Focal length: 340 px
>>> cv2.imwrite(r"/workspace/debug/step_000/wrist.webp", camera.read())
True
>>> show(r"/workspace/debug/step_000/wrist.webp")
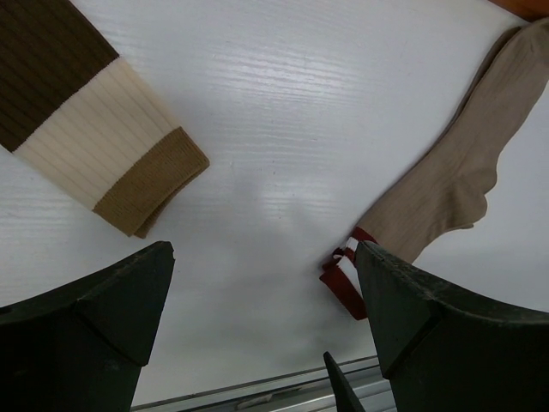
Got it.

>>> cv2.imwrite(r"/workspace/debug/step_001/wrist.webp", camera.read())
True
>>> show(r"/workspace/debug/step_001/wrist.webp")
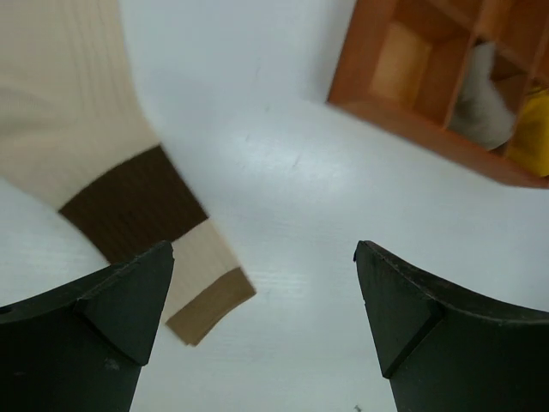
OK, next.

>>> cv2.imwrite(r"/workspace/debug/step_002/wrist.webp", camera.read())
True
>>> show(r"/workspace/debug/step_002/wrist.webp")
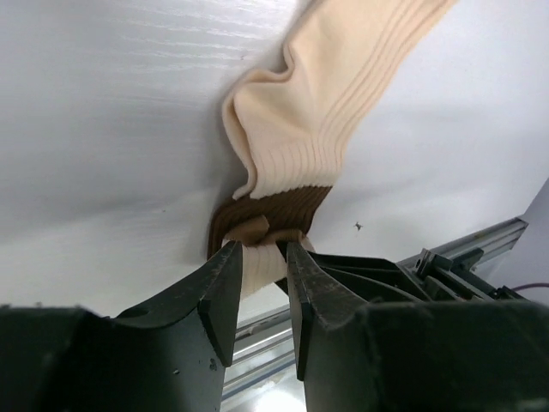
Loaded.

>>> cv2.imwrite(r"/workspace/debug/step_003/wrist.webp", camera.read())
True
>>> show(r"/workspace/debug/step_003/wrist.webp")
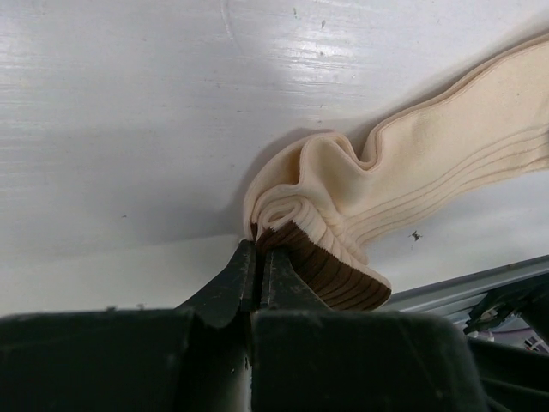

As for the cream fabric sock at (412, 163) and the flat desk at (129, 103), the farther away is the cream fabric sock.
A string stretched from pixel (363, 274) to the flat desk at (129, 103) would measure 0.111 m.
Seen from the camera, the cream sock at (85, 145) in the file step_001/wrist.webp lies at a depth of 0.223 m.
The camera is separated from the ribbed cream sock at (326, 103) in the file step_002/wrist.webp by 0.183 m.
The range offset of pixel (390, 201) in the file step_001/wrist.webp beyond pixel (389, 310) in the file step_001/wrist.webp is 0.230 m.
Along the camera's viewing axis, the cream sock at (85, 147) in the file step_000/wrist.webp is 0.184 m out.
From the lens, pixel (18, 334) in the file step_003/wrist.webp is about 0.033 m away.
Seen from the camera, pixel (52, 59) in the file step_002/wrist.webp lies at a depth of 0.112 m.
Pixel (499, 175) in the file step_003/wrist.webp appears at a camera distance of 0.184 m.
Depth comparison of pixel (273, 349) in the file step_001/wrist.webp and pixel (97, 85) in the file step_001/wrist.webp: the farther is pixel (273, 349) in the file step_001/wrist.webp.
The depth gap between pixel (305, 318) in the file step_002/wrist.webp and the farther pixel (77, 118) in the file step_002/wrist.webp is 0.061 m.
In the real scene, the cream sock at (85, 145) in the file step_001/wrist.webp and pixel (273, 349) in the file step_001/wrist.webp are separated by 0.231 m, point to point.
